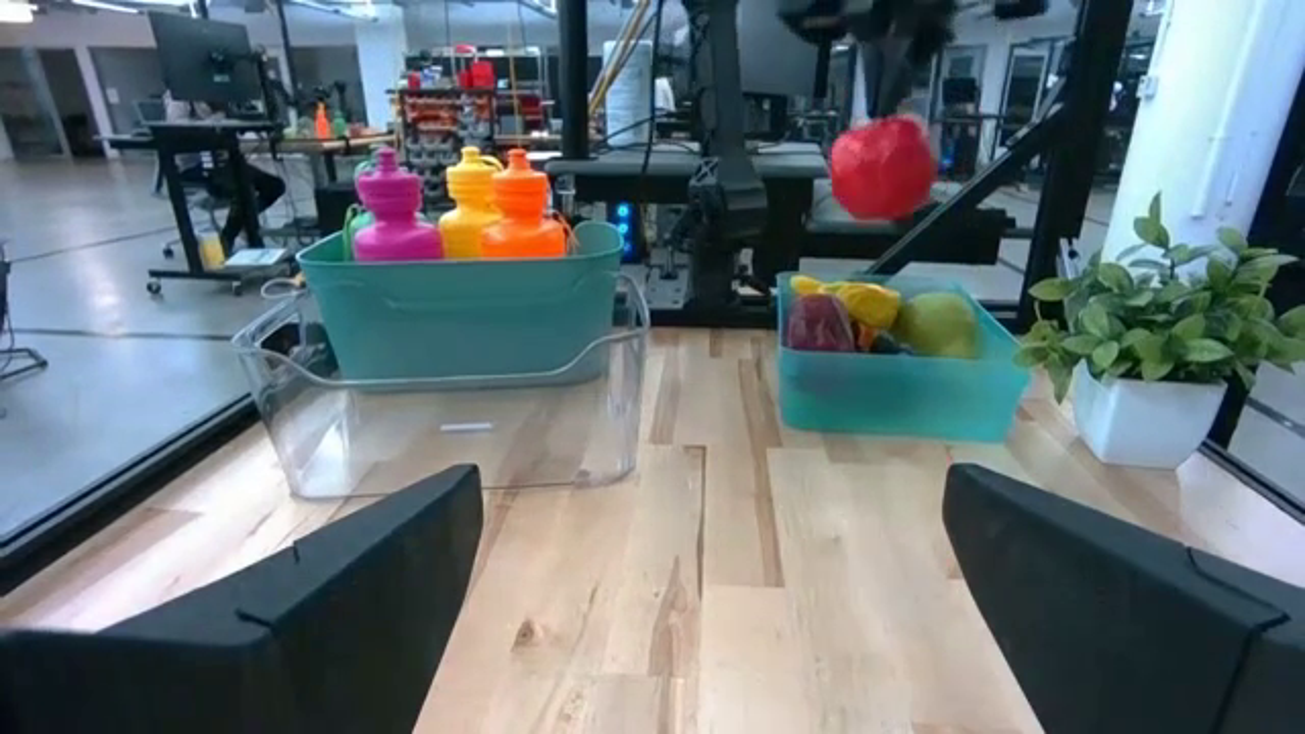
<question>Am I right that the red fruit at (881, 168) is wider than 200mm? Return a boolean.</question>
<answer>false</answer>
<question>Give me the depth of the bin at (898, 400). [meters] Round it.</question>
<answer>The camera is 0.50m from the bin at (898, 400).</answer>
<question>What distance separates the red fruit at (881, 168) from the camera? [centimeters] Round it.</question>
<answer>Close to 48cm.</answer>
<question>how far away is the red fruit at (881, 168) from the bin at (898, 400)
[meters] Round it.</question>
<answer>Estimated: 0.17m.</answer>
